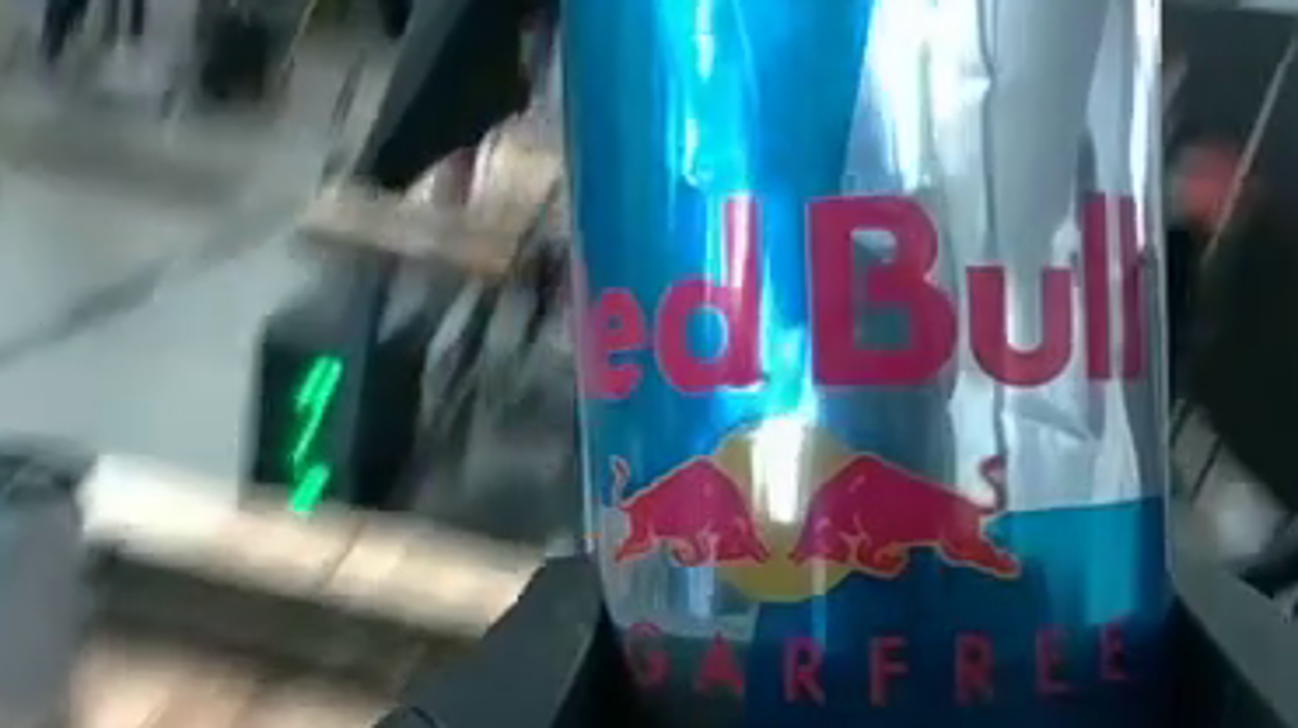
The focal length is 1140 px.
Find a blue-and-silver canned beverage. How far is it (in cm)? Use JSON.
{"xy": [851, 414], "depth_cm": 7.8}
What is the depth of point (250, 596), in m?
0.690
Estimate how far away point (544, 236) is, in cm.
177.5
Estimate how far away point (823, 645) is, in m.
0.078
